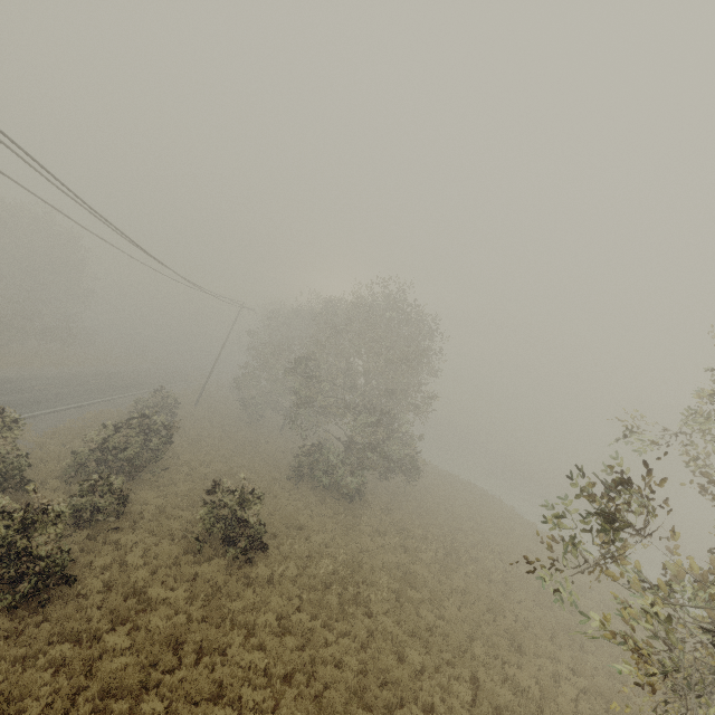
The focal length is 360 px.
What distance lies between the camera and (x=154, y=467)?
63.1 feet

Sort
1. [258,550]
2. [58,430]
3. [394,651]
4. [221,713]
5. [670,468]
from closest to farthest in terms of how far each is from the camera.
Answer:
[221,713] → [394,651] → [258,550] → [58,430] → [670,468]

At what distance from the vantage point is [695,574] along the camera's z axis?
214 inches

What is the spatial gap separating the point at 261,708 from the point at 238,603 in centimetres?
316

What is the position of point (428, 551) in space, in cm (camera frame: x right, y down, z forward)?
(372, 1016, 1873)

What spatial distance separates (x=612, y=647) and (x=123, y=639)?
1789 cm

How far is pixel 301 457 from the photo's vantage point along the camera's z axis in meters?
23.3

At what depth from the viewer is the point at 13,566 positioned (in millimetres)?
8930

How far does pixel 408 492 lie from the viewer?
94.2 ft

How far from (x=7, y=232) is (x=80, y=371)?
14.4 metres

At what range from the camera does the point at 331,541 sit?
1716cm

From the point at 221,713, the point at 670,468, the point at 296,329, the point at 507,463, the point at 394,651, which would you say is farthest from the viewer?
the point at 507,463

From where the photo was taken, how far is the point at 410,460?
24.2 meters

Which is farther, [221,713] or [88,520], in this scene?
[88,520]

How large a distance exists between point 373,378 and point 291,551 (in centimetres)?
1300

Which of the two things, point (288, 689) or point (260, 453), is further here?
point (260, 453)

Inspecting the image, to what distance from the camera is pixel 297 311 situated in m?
33.9

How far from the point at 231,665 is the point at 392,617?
20.6ft

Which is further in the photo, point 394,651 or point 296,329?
point 296,329

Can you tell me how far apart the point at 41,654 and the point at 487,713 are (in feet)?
38.3

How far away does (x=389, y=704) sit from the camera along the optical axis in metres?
9.57
